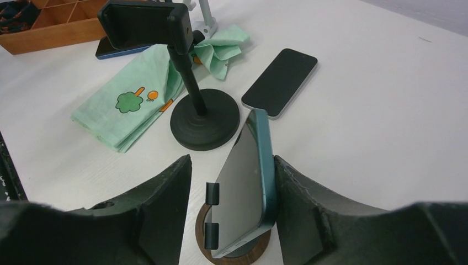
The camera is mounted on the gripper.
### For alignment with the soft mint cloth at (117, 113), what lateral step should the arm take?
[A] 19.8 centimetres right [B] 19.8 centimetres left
B

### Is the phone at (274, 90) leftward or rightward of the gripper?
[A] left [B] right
B

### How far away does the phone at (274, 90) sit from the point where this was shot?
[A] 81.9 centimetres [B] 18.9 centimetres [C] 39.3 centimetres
C

